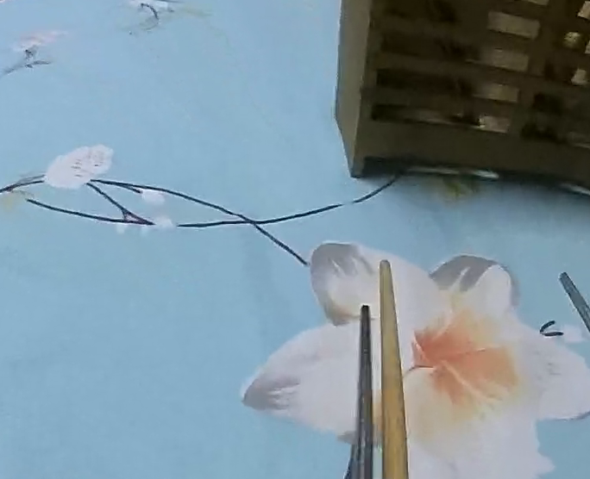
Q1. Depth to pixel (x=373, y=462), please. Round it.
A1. That's 0.13 m.

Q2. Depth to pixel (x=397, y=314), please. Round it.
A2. That's 0.17 m.

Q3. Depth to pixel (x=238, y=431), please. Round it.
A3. That's 0.13 m.

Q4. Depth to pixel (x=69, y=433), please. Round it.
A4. That's 0.13 m.

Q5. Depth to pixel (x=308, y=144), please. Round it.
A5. That's 0.24 m.

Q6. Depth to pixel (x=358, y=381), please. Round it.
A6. That's 0.15 m.

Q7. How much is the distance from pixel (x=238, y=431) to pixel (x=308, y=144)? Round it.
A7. My estimate is 0.14 m.

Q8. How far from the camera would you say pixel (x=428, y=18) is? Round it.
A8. Its depth is about 0.18 m.

